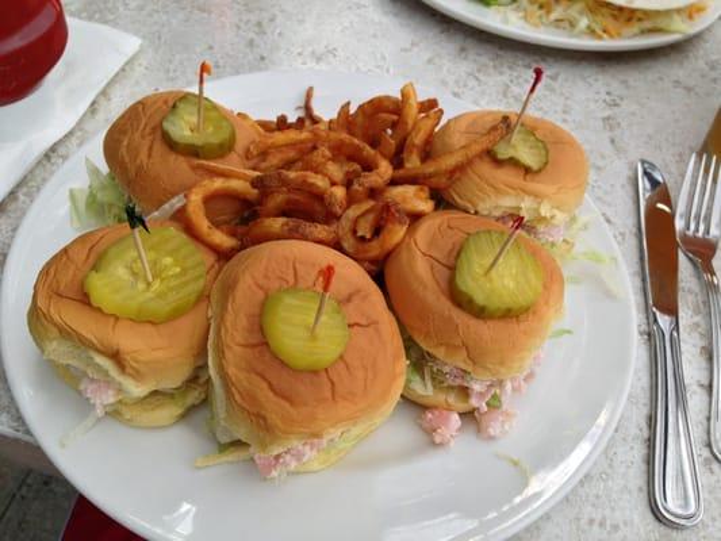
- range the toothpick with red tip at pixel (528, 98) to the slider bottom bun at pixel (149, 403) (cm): 22
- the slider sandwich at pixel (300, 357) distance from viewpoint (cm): 45
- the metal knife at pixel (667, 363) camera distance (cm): 56
